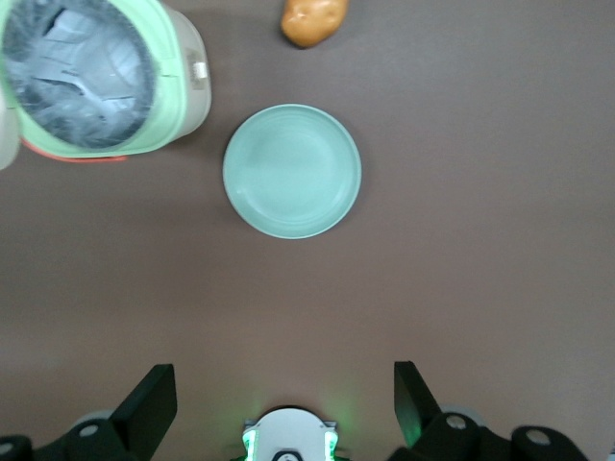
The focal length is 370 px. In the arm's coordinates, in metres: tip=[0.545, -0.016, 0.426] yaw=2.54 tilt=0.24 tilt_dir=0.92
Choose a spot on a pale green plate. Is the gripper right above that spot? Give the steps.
Pale green plate: pixel (291, 173)
Going straight down, the gripper lands at: (308, 164)
Gap right in the picture ≈ -0.026 m
Gap up in the picture ≈ -0.013 m
Picture right, in the arm's axes = (cos(yaw), sin(yaw)) = (cos(2.54), sin(2.54)) = (-0.824, 0.566)
Picture up, in the arm's axes = (-sin(yaw), cos(yaw)) = (-0.566, -0.824)
Move = gap right * picture right + gap up * picture up = -0.026 * (-0.824, 0.566) + (-0.013) * (-0.566, -0.824) = (0.029, -0.004) m
New position = tip + move = (0.545, -0.016) + (0.029, -0.004) = (0.574, -0.020) m
Distance to move = sqrt(0.029^2 + (-0.004)^2) = 0.029 m
Lined up (within 0.02 m)? 0.029 >= 0.02, so no
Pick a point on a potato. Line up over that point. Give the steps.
Potato: pixel (310, 21)
Going straight down, the gripper lands at: (308, 164)
Gap right in the picture ≈ 0.009 m
Gap up in the picture ≈ 0.181 m
Picture right, in the arm's axes = (cos(yaw), sin(yaw)) = (cos(2.54), sin(2.54)) = (-0.824, 0.566)
Picture up, in the arm's axes = (-sin(yaw), cos(yaw)) = (-0.566, -0.824)
Move = gap right * picture right + gap up * picture up = 0.009 * (-0.824, 0.566) + 0.181 * (-0.566, -0.824) = (-0.110, -0.144) m
New position = tip + move = (0.545, -0.016) + (-0.110, -0.144) = (0.435, -0.160) m
Distance to move = sqrt((-0.110)^2 + (-0.144)^2) = 0.181 m
Already lined up (within 0.02 m)? 0.181 >= 0.02, so no
